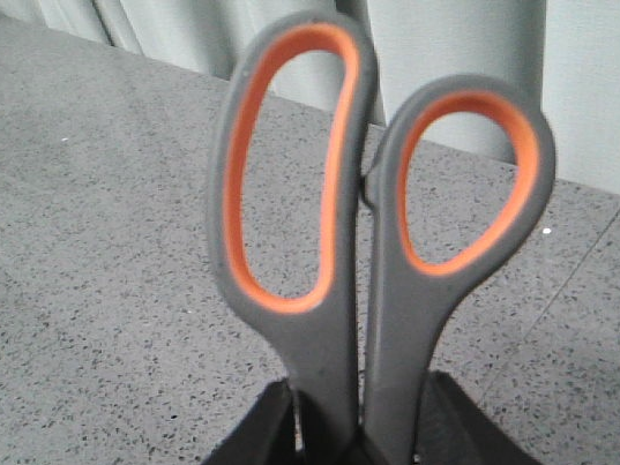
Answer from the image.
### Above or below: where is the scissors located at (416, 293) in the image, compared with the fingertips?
above

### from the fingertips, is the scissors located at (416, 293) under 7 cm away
yep

